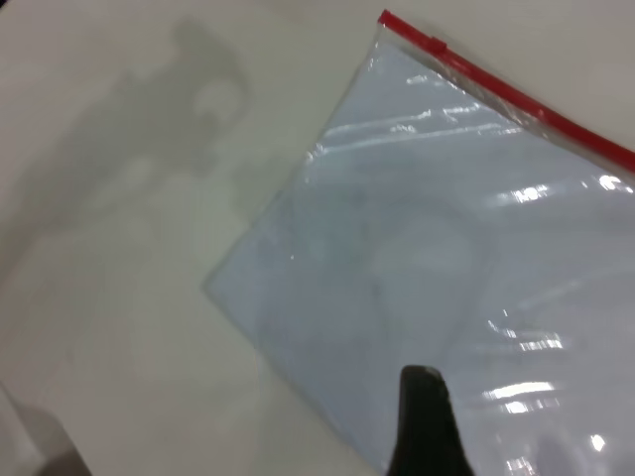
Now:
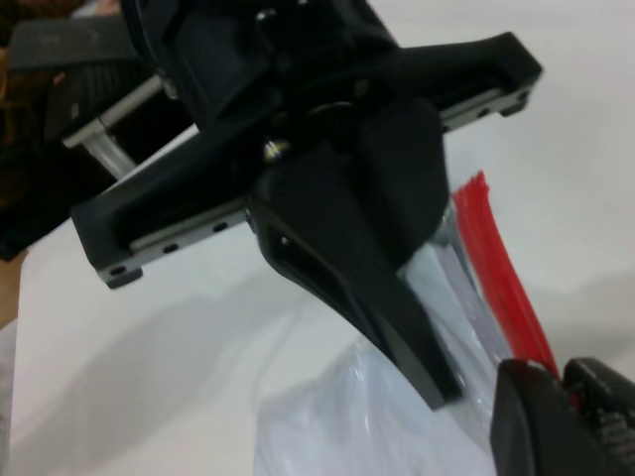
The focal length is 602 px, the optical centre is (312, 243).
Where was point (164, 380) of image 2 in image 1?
[108, 221]
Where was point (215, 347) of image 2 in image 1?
[146, 184]
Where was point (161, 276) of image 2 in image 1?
[66, 143]
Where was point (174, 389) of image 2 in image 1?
[120, 224]
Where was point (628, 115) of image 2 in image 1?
out of view
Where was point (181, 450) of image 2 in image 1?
[146, 262]
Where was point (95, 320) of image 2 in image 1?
[14, 196]
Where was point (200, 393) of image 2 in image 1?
[146, 220]
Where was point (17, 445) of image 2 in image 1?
out of view
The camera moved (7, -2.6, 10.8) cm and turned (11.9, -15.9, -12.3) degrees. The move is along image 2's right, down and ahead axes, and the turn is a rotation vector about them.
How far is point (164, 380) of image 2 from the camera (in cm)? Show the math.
Match in image 1: (108, 221)
Lens distortion: small
With the camera's turn undone = (108, 221) rotated by (-11.9, 15.9, 12.3) degrees = (276, 321)
Disparity in x = 276 − 164 = 112 px
Pixels from centre = 276 − 312 = -36 px
Depth = (focal length × move right − pixels from centre × move ahead) / disparity = (602 × 7 − (-36) × 10.8) / 112 = (4214 − (-388.8)) / 112 = 4602.8 / 112 = 41.1 cm
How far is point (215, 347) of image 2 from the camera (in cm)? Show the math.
Match in image 1: (146, 184)
Lens distortion: small
With the camera's turn undone = (146, 184) rotated by (-11.9, 15.9, 12.3) degrees = (319, 294)
Disparity in x = 319 − 215 = 104 px
Pixels from centre = 319 − 312 = 7 px
Depth = (focal length × move right − pixels from centre × move ahead) / disparity = (602 × 7 − 7 × 10.8) / 104 = (4214 − 75.6) / 104 = 4138.4 / 104 = 39.8 cm
